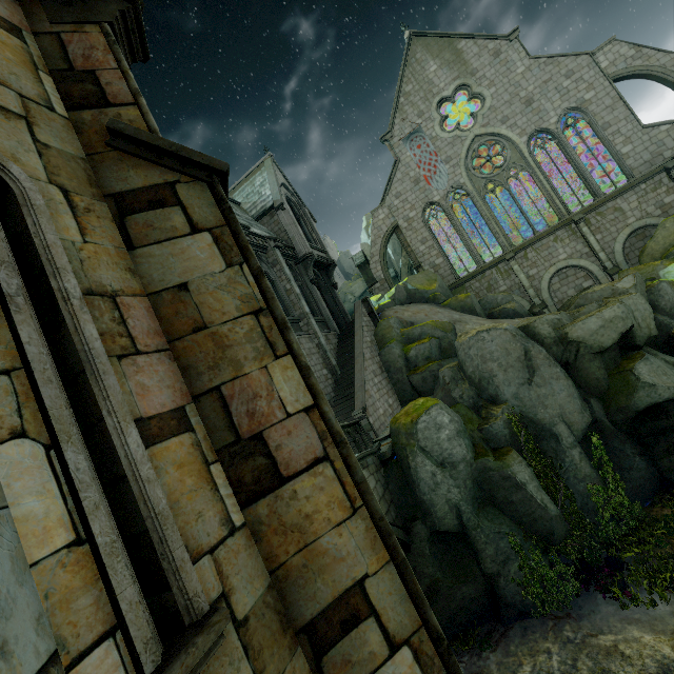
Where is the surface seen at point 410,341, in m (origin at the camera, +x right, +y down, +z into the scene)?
(4.42, 0.29, 20.34)

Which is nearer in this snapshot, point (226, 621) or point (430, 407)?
point (226, 621)

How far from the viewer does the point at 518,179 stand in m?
25.8

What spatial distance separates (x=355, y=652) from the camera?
239 cm

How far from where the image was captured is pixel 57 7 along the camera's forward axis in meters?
3.18

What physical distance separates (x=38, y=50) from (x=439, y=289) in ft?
81.9

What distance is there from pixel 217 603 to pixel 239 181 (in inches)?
1178

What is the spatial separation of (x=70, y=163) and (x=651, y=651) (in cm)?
1410

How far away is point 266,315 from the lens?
2.93 meters

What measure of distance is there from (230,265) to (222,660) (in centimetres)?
267

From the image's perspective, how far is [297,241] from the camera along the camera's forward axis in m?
23.1

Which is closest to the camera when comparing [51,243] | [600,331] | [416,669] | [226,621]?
[226,621]

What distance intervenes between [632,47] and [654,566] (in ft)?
102

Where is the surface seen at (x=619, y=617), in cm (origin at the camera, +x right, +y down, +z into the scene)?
(764, 759, 911)

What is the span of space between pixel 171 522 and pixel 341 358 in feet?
60.6

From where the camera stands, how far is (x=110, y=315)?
2328 millimetres

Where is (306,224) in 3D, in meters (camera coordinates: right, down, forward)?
(-2.36, -8.80, 26.45)

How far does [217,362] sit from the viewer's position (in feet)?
8.82

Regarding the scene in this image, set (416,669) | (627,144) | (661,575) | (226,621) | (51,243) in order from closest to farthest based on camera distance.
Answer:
1. (226,621)
2. (51,243)
3. (416,669)
4. (661,575)
5. (627,144)

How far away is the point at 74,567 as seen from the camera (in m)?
1.55

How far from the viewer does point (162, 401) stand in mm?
2342

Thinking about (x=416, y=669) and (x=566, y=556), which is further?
(x=566, y=556)

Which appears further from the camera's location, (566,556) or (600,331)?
(600,331)
